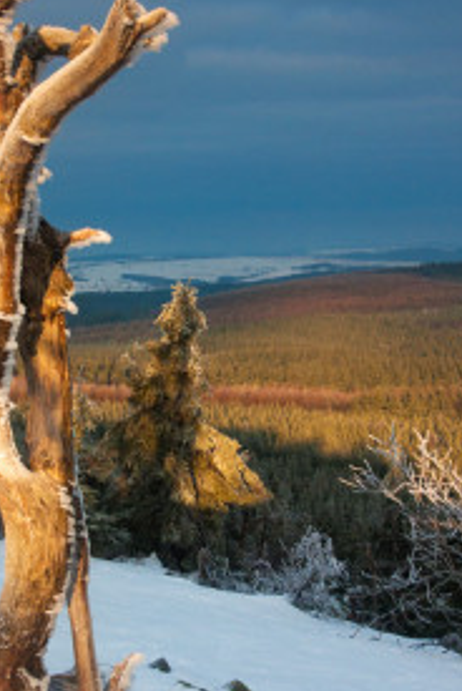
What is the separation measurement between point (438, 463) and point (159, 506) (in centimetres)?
1139

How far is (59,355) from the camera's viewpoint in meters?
5.49

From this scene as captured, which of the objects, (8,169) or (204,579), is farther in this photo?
(204,579)

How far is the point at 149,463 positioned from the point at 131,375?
113 inches

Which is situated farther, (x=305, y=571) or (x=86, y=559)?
(x=305, y=571)

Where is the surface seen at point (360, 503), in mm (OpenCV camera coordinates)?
(6749, 8436, 50711)

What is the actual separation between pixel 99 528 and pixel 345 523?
20.5m

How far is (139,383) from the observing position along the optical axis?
29134mm

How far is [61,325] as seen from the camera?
5.49m

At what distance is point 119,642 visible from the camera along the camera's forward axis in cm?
1364

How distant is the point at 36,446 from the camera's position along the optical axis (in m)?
5.40

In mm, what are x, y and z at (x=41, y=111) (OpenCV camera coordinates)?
(-944, -1156, 4617)

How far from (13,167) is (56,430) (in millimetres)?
1548

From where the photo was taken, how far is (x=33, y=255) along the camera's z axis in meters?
5.30

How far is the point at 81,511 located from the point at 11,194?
77.2 inches

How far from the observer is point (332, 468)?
6072 centimetres

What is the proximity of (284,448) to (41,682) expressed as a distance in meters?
61.5

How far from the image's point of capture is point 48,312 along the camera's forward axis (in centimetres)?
542

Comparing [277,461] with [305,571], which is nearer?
[305,571]

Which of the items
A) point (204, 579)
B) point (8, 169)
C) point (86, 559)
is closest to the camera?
point (8, 169)

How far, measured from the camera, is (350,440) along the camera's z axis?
6966cm

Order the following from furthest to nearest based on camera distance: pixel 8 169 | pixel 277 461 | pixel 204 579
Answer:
pixel 277 461 → pixel 204 579 → pixel 8 169

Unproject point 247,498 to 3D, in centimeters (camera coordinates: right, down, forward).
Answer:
(48, 493, 3024)
